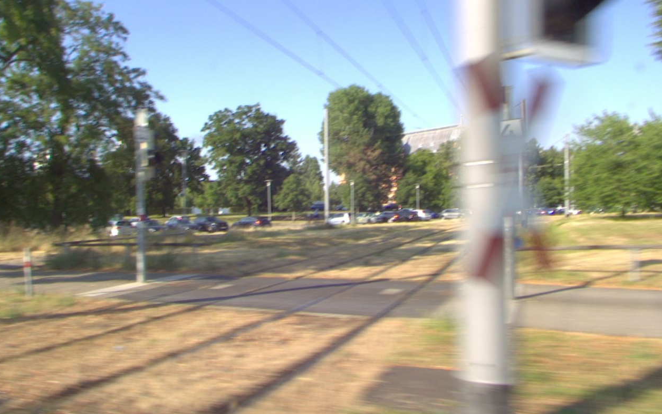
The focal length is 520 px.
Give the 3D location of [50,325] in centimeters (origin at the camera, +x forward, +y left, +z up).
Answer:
(740, 412, -167)

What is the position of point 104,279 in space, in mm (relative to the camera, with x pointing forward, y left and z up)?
(12671, 5680, -1741)

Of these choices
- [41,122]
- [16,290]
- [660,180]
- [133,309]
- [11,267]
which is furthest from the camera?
[660,180]

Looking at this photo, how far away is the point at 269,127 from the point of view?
75.7 m

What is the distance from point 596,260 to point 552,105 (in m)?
11.8

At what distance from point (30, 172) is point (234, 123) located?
138 feet

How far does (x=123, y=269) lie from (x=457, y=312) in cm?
1003

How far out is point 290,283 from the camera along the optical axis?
1183 cm

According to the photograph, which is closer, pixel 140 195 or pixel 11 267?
pixel 11 267

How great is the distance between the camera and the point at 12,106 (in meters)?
26.5

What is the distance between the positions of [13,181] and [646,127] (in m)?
46.1

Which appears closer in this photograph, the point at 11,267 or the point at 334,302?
the point at 334,302

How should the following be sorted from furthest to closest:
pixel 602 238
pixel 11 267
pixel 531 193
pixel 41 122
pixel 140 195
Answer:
pixel 140 195 > pixel 41 122 > pixel 602 238 > pixel 11 267 > pixel 531 193

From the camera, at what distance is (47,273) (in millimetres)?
13893

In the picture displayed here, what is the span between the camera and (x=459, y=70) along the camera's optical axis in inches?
128

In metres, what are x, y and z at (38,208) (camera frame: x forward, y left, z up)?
(26.58, 15.40, -0.06)

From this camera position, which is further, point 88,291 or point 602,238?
point 602,238

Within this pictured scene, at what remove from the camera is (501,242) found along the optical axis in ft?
9.90

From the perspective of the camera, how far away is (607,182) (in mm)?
40670

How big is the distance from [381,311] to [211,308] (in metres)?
2.86

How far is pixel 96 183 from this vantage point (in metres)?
27.6

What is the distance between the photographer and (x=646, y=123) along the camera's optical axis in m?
44.5

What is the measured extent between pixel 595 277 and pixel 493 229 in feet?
30.2
